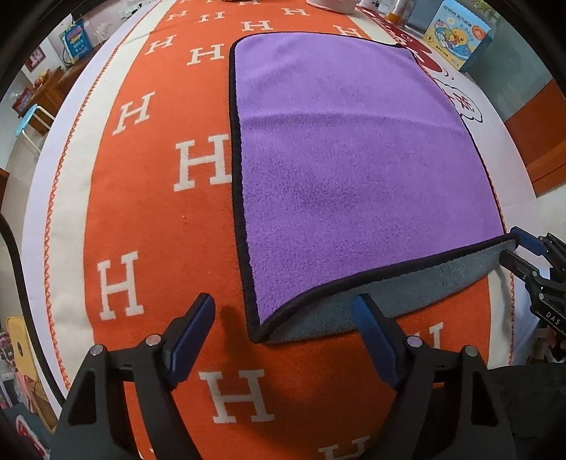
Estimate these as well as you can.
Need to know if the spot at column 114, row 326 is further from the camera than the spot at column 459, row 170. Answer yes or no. No
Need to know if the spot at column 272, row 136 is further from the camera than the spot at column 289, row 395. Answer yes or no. Yes
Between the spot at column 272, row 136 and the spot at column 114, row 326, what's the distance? 19.1cm
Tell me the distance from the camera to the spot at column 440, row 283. 12.8cm
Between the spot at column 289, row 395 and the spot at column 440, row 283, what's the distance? 13.5cm
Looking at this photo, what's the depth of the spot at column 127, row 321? 12.2cm
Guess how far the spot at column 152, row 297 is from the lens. 12.8cm
